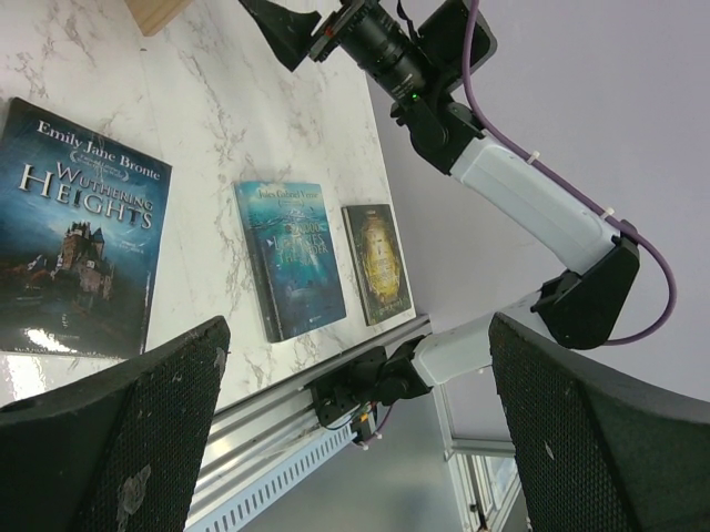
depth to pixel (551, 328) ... 47.5 cm
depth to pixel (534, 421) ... 10.8 cm
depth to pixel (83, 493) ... 7.1 cm
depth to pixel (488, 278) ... 88.3 cm
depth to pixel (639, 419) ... 6.7 cm
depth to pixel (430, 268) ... 94.7 cm
